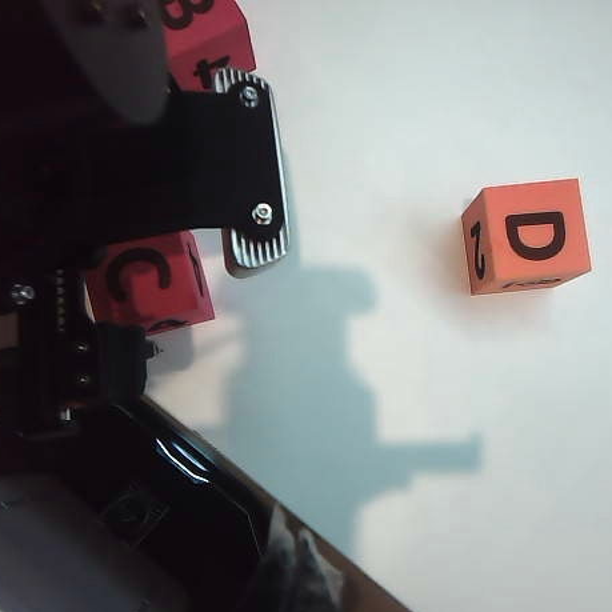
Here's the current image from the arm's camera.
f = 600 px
Along the approach axis only, how far from the fingertips to the red cube at (x=144, y=282)? Round it. Spell it out.
=> Eight inches.
The red cube at (x=144, y=282) sits on which side of the fingers, left or right?
=> Left.
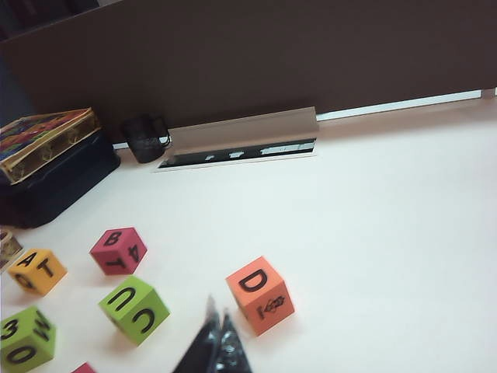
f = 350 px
Along the approach axis only, how far from the fingertips to the orange block? Round it. Spell it out.
=> Seven inches.
The orange block sits on which side of the fingers, left or right?
=> Right.
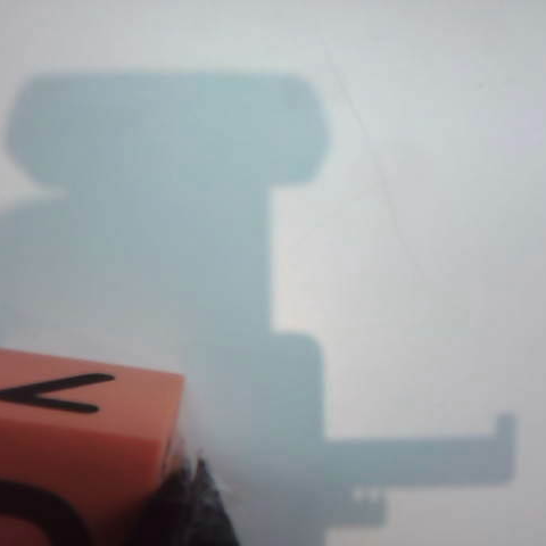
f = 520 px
The orange block at (x=30, y=443) sits on which side of the fingers, left or right?
=> Left.
